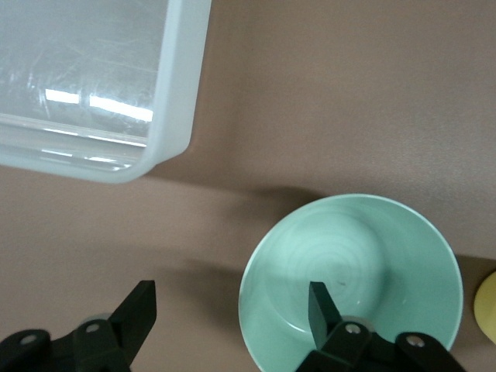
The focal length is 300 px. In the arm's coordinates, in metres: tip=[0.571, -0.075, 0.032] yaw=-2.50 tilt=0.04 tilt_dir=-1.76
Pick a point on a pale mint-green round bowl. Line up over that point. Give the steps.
Pale mint-green round bowl: pixel (386, 265)
Spot straight below the gripper: (233, 278)
Error right in the image ~ 0.102 m
Error up in the image ~ 0.008 m
Image right, in the arm's axes = (cos(yaw), sin(yaw)) = (cos(-2.50), sin(-2.50)) = (-0.801, -0.598)
Image up, in the arm's axes = (-sin(yaw), cos(yaw)) = (0.598, -0.801)
Move = error right * image right + error up * image up = 0.102 * (-0.801, -0.598) + 0.008 * (0.598, -0.801) = (-0.077, -0.067) m
New position = tip + move = (0.571, -0.075) + (-0.077, -0.067) = (0.494, -0.142) m
Length of the move = sqrt((-0.077)**2 + (-0.067)**2) = 0.102 m
Lined up already (within 0.02 m)? 0.102 >= 0.02, so no
